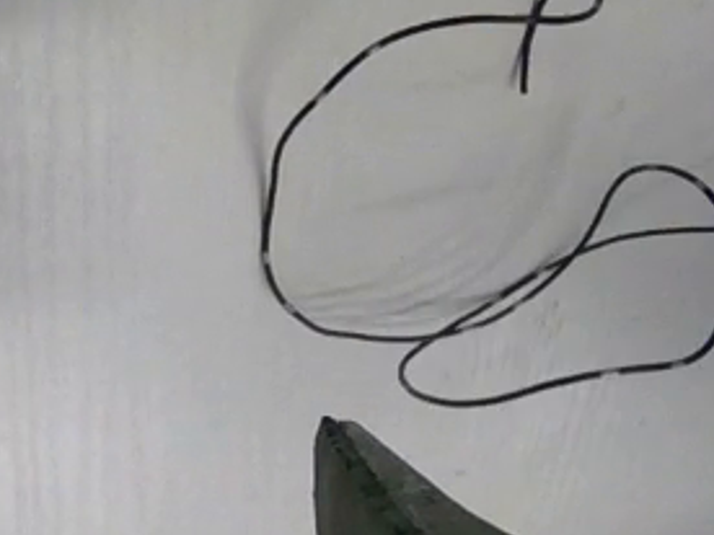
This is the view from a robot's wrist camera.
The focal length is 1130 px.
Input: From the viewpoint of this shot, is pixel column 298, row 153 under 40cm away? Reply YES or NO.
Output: YES
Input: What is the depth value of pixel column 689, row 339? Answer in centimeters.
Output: 33.1
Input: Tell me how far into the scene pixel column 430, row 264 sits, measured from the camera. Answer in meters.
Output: 0.266
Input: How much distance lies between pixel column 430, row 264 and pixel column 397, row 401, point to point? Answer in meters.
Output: 0.039
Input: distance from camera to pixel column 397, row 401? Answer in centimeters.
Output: 28.4
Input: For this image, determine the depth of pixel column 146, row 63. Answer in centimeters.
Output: 20.5
